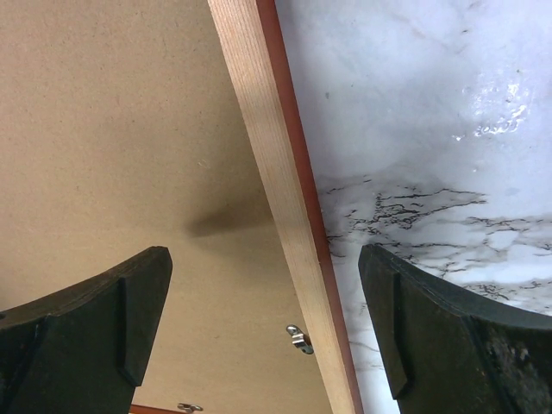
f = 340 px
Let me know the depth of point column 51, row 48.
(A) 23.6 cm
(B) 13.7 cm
B

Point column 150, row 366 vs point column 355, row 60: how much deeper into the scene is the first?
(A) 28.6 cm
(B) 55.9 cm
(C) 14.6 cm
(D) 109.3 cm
C

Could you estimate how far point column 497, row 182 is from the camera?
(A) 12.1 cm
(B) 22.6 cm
A

